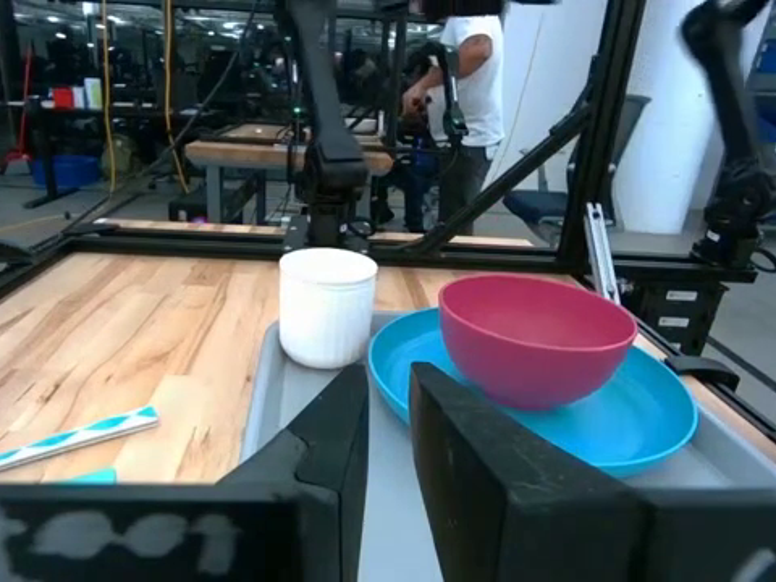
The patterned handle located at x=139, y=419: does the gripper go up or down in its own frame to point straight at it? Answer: Shift down.
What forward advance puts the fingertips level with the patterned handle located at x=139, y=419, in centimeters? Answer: The patterned handle located at x=139, y=419 is 23 centimeters ahead.
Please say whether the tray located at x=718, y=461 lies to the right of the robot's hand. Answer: yes
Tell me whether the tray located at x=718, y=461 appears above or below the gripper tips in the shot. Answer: In the shot, the tray located at x=718, y=461 is below the gripper tips.
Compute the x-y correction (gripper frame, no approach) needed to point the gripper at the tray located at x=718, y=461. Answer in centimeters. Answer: Move 26 centimeters to the right and 19 centimeters down.
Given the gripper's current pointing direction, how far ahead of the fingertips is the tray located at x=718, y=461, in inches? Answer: Approximately 9 inches.
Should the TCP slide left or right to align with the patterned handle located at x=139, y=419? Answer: Confirmed: left.
